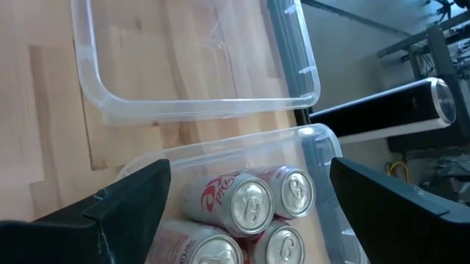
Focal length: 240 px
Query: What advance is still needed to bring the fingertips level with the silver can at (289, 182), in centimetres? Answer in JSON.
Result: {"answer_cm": 13.9}
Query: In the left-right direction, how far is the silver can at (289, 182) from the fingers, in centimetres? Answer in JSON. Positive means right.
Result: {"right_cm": 5.3}
